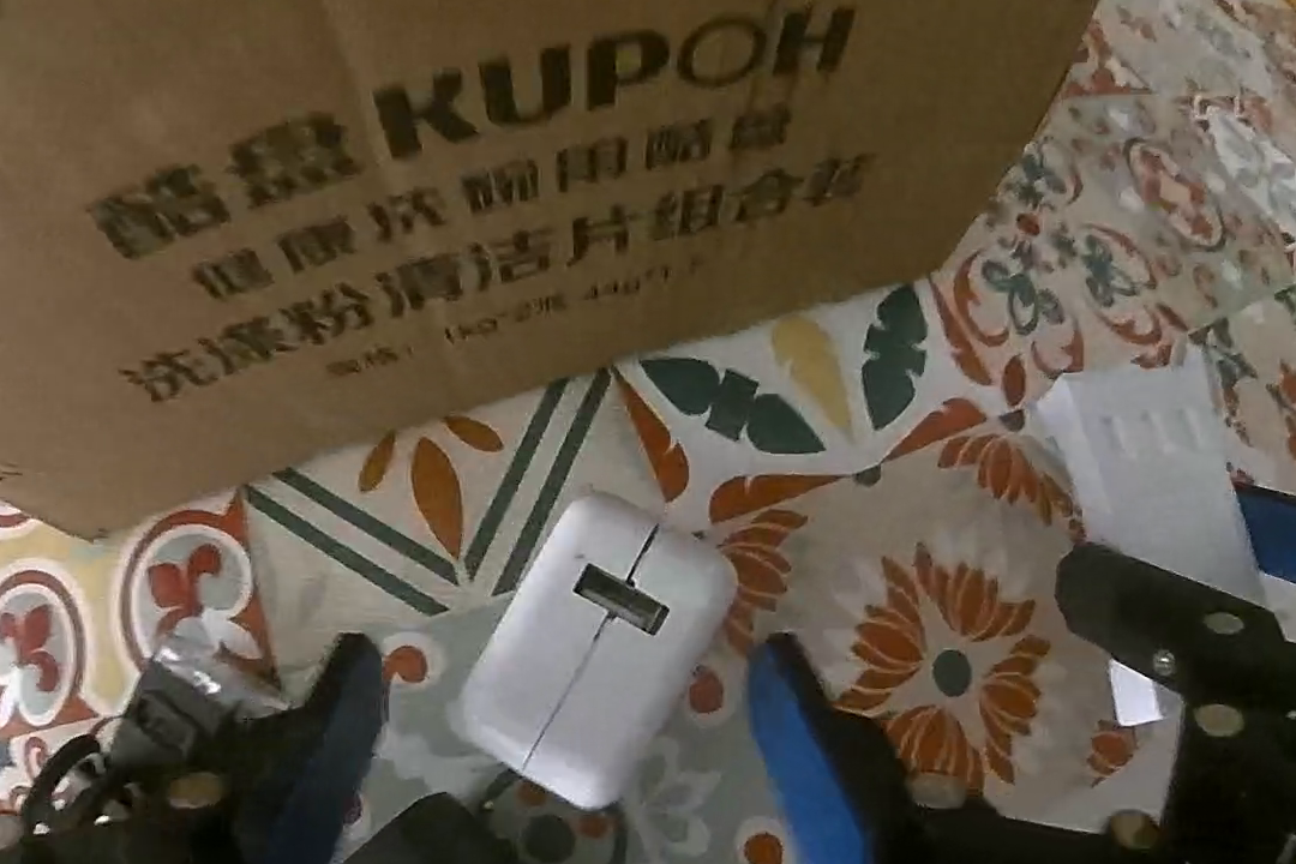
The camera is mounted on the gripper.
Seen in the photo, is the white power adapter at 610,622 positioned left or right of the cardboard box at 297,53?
right

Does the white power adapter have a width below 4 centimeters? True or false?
True.

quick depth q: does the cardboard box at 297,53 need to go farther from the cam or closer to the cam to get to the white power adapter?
farther

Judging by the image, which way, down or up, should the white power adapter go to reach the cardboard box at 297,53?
up

